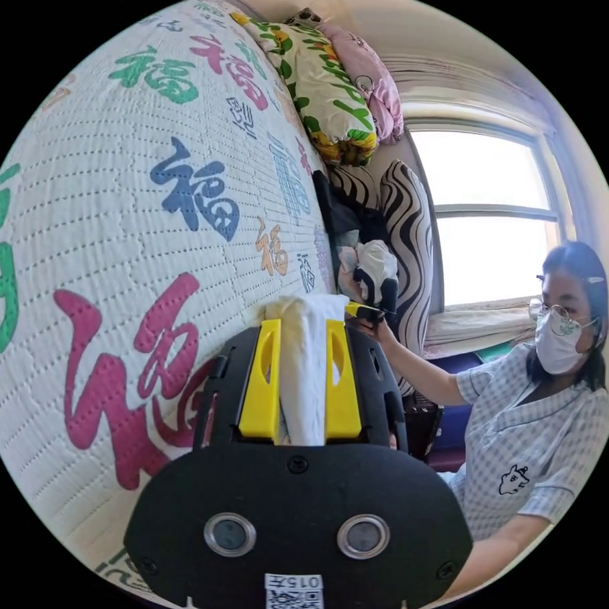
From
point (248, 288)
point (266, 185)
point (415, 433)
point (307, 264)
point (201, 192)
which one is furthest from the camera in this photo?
point (415, 433)

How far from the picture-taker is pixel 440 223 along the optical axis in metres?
1.182

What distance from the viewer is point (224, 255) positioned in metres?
0.151

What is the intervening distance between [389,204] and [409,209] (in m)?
0.098

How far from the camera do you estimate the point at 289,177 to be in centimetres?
32.3

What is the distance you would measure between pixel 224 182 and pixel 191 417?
7.98 inches

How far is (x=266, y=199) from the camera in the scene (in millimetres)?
230

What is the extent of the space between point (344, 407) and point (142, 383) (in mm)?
103

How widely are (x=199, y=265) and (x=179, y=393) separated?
3.51 inches

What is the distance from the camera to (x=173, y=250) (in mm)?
105

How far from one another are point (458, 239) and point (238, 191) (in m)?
1.688

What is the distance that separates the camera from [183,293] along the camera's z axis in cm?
11.0

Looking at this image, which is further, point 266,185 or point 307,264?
point 307,264

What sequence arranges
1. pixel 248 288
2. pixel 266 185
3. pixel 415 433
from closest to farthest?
pixel 248 288
pixel 266 185
pixel 415 433

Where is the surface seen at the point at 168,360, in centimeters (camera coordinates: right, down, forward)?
(-8.0, 3.2, 9.0)

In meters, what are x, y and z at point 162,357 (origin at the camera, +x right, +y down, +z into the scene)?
(-0.082, 0.029, 0.088)

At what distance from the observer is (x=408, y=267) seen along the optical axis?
66.4cm

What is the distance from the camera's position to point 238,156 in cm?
17.7

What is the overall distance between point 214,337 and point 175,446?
81 mm

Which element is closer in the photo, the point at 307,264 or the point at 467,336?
the point at 307,264

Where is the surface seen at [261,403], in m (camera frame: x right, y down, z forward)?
(-0.017, 0.040, 0.068)

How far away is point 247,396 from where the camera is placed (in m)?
0.071

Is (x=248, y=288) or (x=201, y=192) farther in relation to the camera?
(x=248, y=288)
